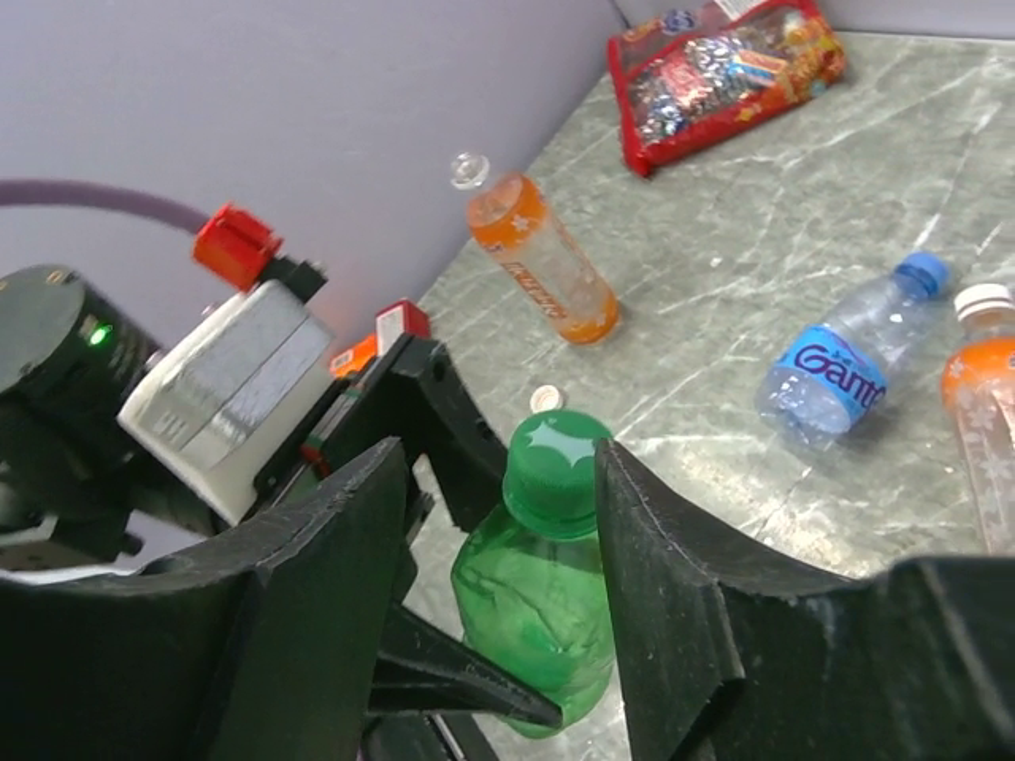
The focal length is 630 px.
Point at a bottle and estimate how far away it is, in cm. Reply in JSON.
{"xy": [513, 222], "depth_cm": 47.5}
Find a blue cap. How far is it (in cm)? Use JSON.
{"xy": [922, 265], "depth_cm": 43.1}
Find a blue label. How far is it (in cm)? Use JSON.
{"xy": [819, 355], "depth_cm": 40.3}
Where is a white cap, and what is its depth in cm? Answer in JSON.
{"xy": [980, 297], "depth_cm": 38.8}
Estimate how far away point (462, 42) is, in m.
0.713
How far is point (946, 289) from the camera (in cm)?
44.6
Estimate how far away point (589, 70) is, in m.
0.827
